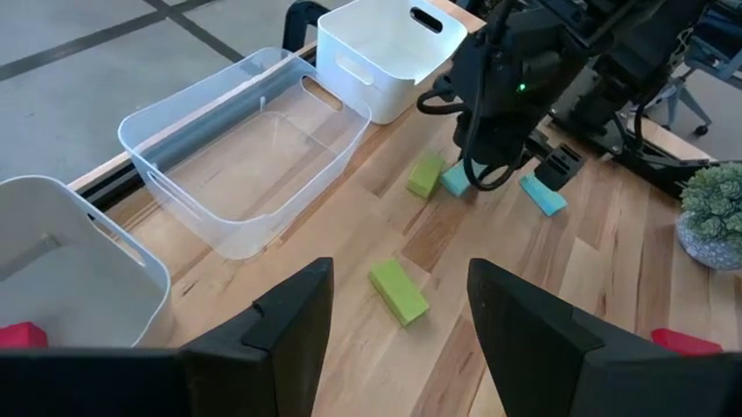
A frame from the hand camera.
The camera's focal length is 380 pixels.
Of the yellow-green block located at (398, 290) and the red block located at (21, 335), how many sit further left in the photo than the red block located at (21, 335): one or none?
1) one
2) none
2) none
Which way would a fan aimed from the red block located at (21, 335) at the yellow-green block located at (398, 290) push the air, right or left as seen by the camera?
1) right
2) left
1) right
